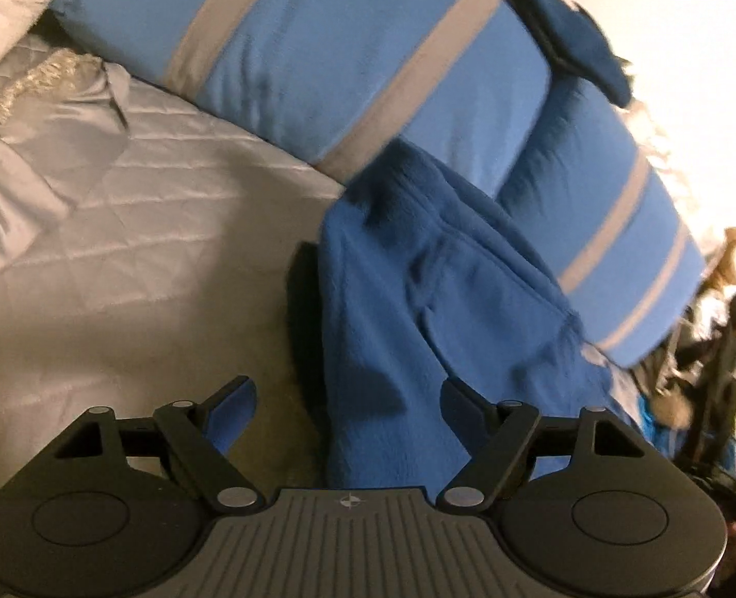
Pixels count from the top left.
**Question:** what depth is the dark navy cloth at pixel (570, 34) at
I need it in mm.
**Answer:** Maybe 349 millimeters.

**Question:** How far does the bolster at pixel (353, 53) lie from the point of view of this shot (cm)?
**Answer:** Close to 30 centimeters.

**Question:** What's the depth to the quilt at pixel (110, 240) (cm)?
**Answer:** Somewhere near 20 centimeters.

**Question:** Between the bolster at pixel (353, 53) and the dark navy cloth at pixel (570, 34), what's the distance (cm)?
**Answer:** Around 30 centimeters, point to point.

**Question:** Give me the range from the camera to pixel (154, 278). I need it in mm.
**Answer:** It's roughly 205 millimeters from the lens.

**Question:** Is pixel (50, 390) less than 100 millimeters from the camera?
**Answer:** No

